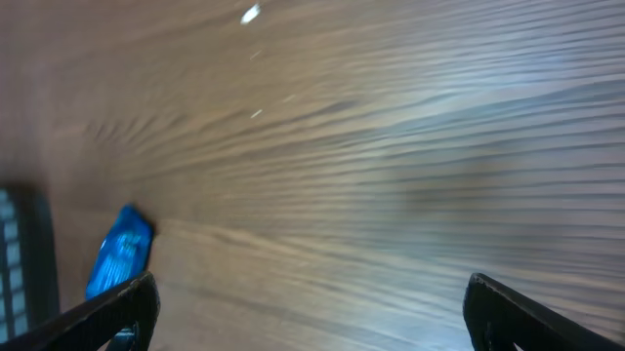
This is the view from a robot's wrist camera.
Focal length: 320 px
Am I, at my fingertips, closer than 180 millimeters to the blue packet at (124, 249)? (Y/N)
N

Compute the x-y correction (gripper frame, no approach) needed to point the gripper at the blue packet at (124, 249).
left by 210 millimeters and down by 153 millimeters

